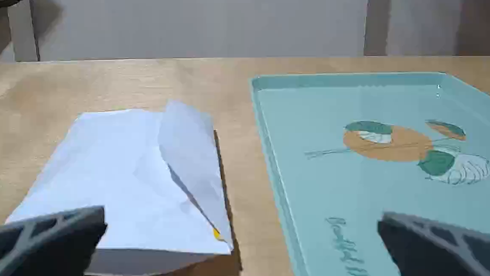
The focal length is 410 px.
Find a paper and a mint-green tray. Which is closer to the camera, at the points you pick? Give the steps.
Paper: pixel (143, 164), depth ≈ 24.8 cm
Mint-green tray: pixel (442, 152), depth ≈ 31.8 cm
Depths: 24.8 < 31.8
Closer to the camera: paper
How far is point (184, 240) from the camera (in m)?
0.200
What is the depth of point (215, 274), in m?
0.205
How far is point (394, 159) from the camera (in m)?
0.311
